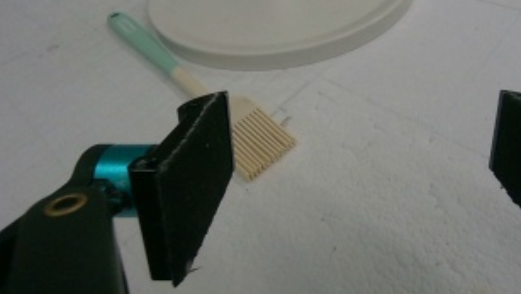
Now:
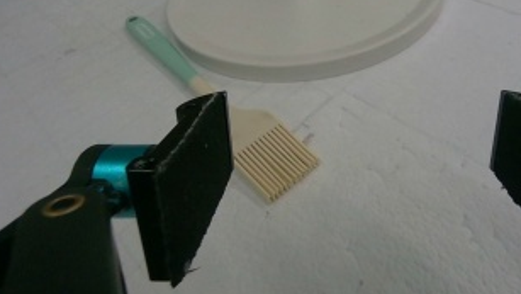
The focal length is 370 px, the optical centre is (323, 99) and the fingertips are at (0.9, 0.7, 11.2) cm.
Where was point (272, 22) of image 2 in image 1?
[251, 14]
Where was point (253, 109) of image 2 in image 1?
[233, 96]
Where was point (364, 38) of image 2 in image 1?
[338, 26]
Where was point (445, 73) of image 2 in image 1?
[416, 58]
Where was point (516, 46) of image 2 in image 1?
[483, 31]
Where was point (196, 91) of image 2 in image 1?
[178, 82]
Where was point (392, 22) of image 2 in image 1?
[366, 11]
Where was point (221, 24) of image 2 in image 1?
[201, 17]
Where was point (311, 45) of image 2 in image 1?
[288, 34]
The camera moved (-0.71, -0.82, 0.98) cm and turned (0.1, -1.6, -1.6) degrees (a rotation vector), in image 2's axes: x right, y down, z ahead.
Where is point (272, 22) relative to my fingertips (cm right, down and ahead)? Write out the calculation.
Match in image 1: (251, 14)
Lens distortion: small
Corrected for the turn = (251, 14) rotated by (-0.1, 1.6, 1.6) degrees = (264, 13)
Shift in y = 13 - 22 = -9 px, too small to triangulate
Depth by eye ≈ 24.8 cm
Right of the camera = (x - centre x) * depth / focal length = (272 - 323) * 24.8 / 370 = -3.4 cm
Down from the camera = (y - centre y) * depth / focal length = (22 - 99) * 24.8 / 370 = -5.2 cm
From the fingertips = (right, down, depth) - fingertips = (-3.4, -5.2, 24.8) - (0.9, 0.7, 11.2) = (-4.3, -5.9, 13.6) cm
If I closed now, would that point be between the fingertips? no
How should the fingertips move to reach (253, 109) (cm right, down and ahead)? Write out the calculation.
Match in image 1: (233, 96)
Lens distortion: small
Corrected for the turn = (233, 96) rotated by (-0.1, 1.6, 1.6) degrees = (244, 94)
Shift in y = 94 - 109 = -15 px
Pixels from centre = 94 - 99 = -5 px
Depth = (focal length * move down - pixels from centre * move ahead) / shift = (370 * (-0.82) - (-5) * 0.98) / (-15) = (-303.4 - (-4.9)) / (-15) = -298.5 / (-15) = 19.9 cm
Right of the camera = (x - centre x) * depth / focal length = (253 - 323) * 19.9 / 370 = -3.8 cm
Down from the camera = (y - centre y) * depth / focal length = (109 - 99) * 19.9 / 370 = 0.5 cm
From the fingertips = (right, down, depth) - fingertips = (-3.8, 0.5, 19.9) - (0.9, 0.7, 11.2) = (-4.7, -0.2, 8.7) cm
If I closed now, would that point be between the fingertips? no
